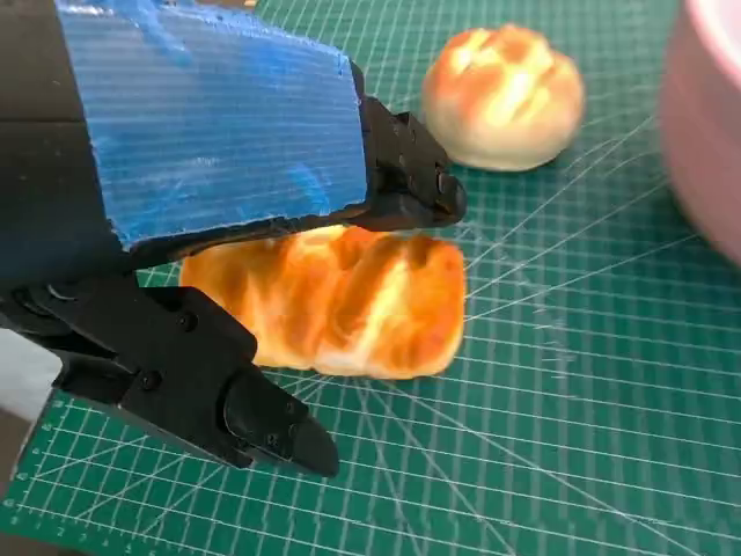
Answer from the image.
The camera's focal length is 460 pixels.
Input: Grasp planning: width of the round bun at (504, 97)? Measure in centimeters.
Output: 7.6 centimeters
Input: Can you tell how far the long golden bread loaf at (337, 304) is from the camera? Measure in centimeters.
Output: 15.7 centimeters
Input: What's the distance between the round bun at (504, 97) and the long golden bread loaf at (337, 304)? Measure in centimeters.
Output: 12.1 centimeters
